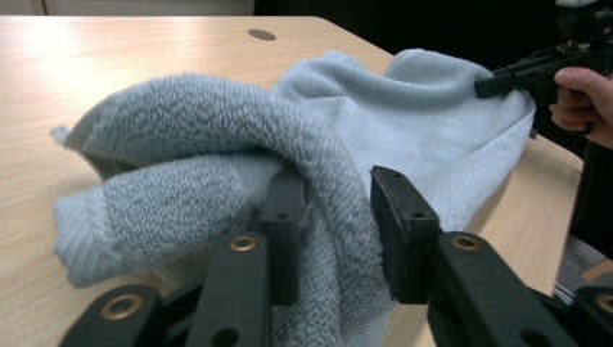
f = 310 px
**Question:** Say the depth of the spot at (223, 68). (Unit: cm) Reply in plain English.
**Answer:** From the lens, the spot at (223, 68) is about 41.2 cm away.

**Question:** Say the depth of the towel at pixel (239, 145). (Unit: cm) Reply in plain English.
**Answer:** From the lens, the towel at pixel (239, 145) is about 10.4 cm away.

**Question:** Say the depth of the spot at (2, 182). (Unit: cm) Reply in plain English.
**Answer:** From the lens, the spot at (2, 182) is about 20.7 cm away.

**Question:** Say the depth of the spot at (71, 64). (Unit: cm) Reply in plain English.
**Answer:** From the lens, the spot at (71, 64) is about 32.8 cm away.

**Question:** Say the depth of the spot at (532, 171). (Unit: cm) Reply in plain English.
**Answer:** From the lens, the spot at (532, 171) is about 42.0 cm away.

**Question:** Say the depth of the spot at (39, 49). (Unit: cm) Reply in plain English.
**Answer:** From the lens, the spot at (39, 49) is about 33.2 cm away.

